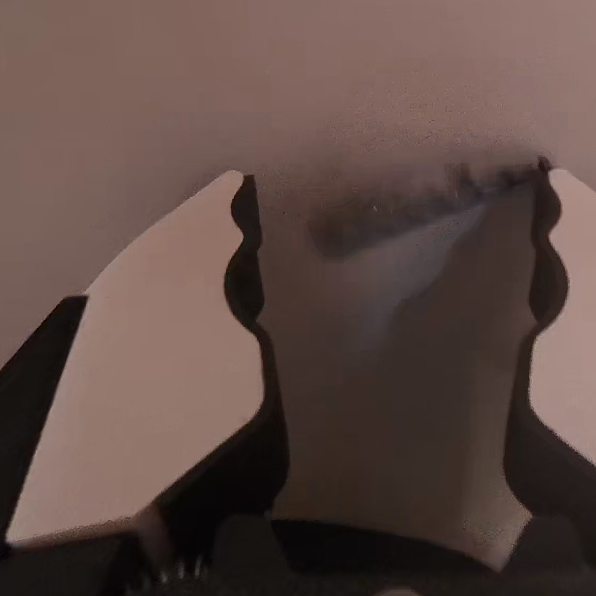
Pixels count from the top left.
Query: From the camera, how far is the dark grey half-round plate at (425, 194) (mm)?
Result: Somewhere near 148 mm.
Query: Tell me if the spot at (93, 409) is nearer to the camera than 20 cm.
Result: yes
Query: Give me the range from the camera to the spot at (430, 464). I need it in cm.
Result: 18.2 cm from the camera.
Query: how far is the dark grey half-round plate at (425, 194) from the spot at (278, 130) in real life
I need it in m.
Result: roughly 0.043 m
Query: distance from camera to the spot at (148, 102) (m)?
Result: 0.163 m from the camera.
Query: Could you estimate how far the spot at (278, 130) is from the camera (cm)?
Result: 15.4 cm.
